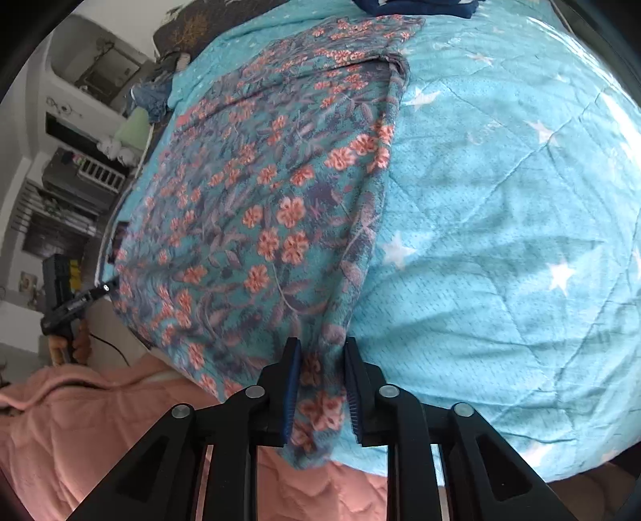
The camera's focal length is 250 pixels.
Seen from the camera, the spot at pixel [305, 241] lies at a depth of 0.15 m.
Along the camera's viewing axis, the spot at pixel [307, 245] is 0.14 m out.
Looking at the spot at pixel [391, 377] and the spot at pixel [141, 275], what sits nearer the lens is the spot at pixel [391, 377].
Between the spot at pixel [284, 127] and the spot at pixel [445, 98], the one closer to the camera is the spot at pixel [445, 98].
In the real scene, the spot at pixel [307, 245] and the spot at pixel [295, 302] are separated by 0.03 m, point to point.
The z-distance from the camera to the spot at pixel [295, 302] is 0.14 m.
